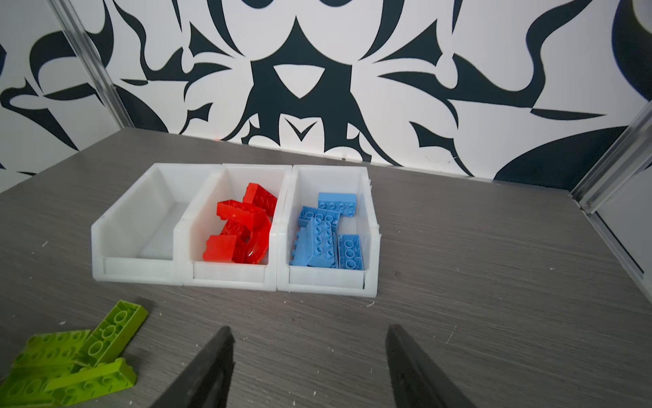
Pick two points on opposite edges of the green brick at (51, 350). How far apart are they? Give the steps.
Actual size ≈ 3.7 cm
Edges: (50, 333), (52, 365)
Size in pixels = √((52 - 50)² + (365 - 333)²) = 32 px
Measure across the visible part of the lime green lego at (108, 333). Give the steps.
Actual size ≈ 4.1 cm
Edges: (98, 325), (124, 347)
Size in pixels = √((124 - 98)² + (347 - 325)²) = 34 px
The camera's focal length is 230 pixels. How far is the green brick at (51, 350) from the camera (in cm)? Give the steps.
Depth = focal length · actual size / size in pixels = 230 · 3.7 / 32 = 26.6 cm
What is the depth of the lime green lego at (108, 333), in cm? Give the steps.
Depth = focal length · actual size / size in pixels = 230 · 4.1 / 34 = 27.7 cm
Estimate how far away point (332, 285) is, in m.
0.27
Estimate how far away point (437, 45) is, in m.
0.40
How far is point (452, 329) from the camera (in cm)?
27.0
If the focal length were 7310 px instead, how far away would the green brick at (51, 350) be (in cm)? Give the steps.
Depth = focal length · actual size / size in pixels = 7310 · 3.7 / 32 = 845.2 cm
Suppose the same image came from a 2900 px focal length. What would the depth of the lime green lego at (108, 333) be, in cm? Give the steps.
Depth = focal length · actual size / size in pixels = 2900 · 4.1 / 34 = 349.7 cm
